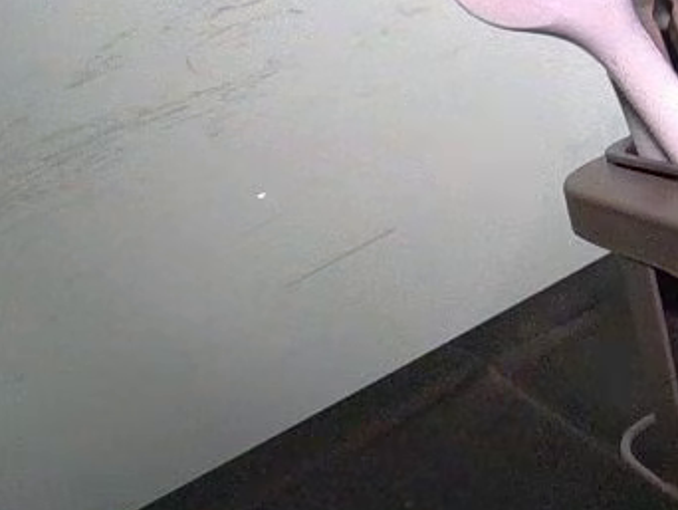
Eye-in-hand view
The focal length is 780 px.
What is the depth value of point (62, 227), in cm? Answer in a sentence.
The range from the camera to point (62, 227) is 64 cm.
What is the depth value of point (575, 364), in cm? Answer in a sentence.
The range from the camera to point (575, 364) is 41 cm.
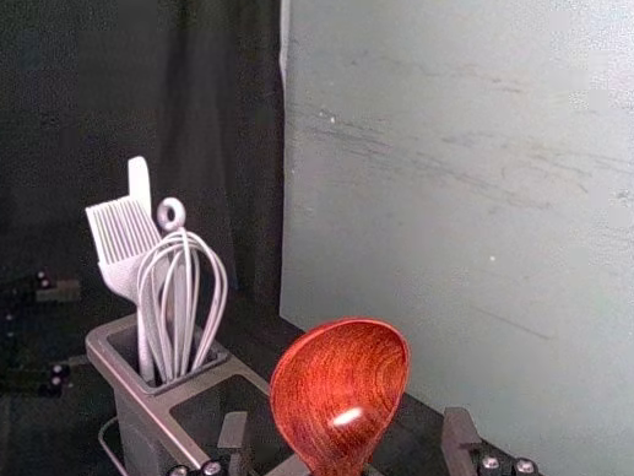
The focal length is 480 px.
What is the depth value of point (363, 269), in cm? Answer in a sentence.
The range from the camera to point (363, 269) is 88 cm.
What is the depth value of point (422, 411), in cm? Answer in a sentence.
The range from the camera to point (422, 411) is 47 cm.
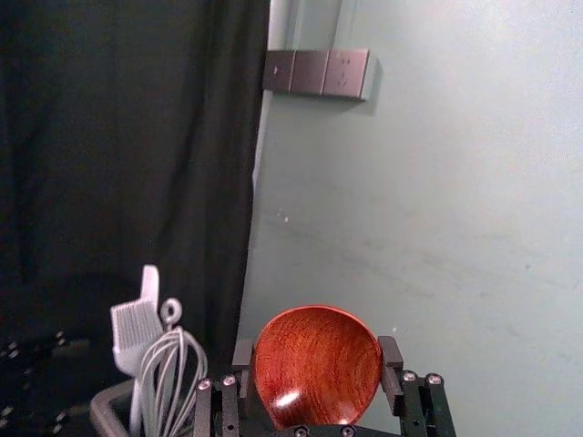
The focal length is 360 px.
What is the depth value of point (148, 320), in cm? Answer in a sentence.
The range from the camera to point (148, 320) is 27 cm.
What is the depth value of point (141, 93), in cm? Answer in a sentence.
The range from the camera to point (141, 93) is 73 cm.
